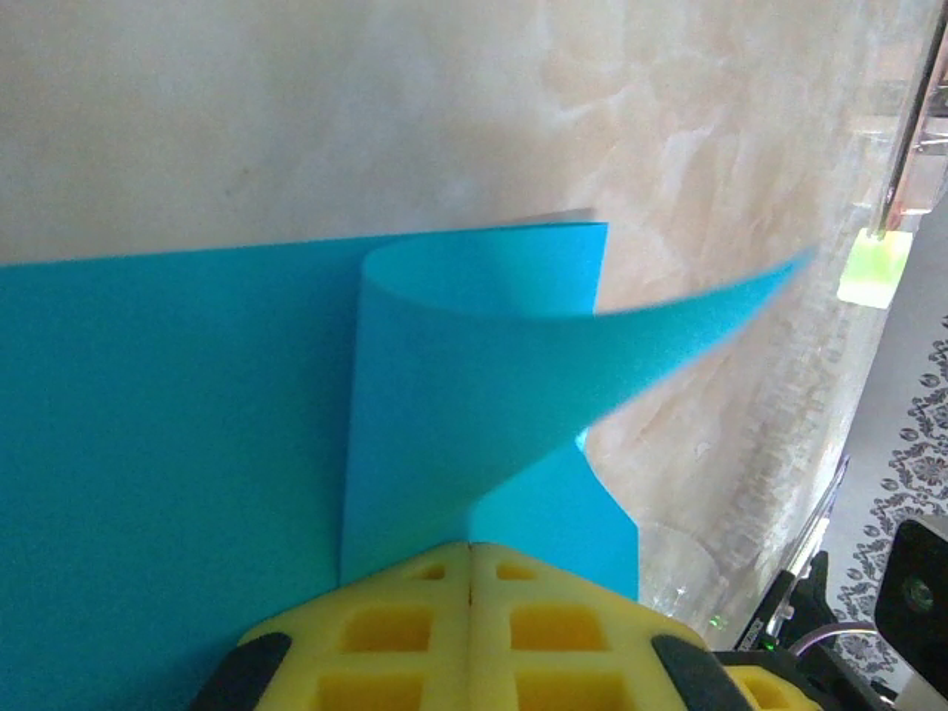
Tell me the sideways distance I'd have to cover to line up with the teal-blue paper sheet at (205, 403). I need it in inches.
Probably 1.0 in to the left.
